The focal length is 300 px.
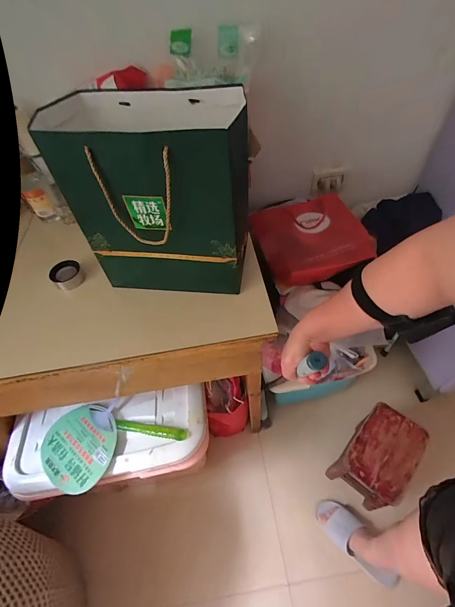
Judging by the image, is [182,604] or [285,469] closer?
[182,604]

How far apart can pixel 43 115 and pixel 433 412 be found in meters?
1.571

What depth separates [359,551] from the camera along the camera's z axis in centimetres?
96.0

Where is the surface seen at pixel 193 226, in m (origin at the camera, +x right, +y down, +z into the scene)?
(-0.059, -0.133, 0.522)

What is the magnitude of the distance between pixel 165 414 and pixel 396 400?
1015mm

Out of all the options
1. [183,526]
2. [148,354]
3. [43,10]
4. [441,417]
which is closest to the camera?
[148,354]

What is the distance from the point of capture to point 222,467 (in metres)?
1.210

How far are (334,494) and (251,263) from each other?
98.9 centimetres

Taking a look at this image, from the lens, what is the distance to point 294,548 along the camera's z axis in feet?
3.432

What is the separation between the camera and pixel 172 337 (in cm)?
59.1

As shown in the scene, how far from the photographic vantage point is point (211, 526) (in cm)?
112.2

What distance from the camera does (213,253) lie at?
55.4cm

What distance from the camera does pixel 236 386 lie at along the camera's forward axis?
0.941m

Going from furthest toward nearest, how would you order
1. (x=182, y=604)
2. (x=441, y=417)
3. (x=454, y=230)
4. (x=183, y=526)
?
(x=441, y=417), (x=183, y=526), (x=182, y=604), (x=454, y=230)

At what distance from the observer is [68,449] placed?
2.663 feet

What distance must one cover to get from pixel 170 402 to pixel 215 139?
0.719 metres

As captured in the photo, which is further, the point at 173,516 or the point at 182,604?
the point at 173,516

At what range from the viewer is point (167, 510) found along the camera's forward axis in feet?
3.746

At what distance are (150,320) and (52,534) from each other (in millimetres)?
927

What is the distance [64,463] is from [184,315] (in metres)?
0.547

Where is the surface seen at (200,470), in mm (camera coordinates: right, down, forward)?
(-107, 670, 1206)

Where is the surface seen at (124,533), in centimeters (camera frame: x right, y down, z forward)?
(-36.8, 82.6, 108.1)
